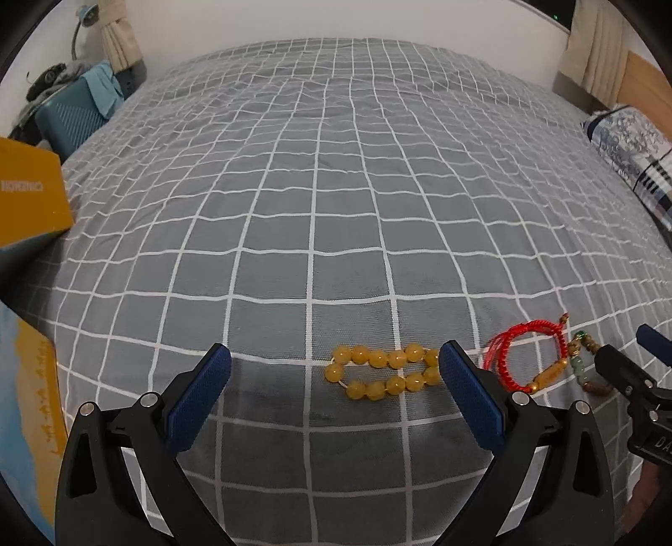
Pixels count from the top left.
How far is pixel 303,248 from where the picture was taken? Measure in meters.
0.172 m
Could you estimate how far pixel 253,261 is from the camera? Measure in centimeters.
16.5 cm
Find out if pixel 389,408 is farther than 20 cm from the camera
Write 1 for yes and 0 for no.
0
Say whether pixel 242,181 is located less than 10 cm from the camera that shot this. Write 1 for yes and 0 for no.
0
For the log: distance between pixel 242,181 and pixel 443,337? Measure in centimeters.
21.3 cm
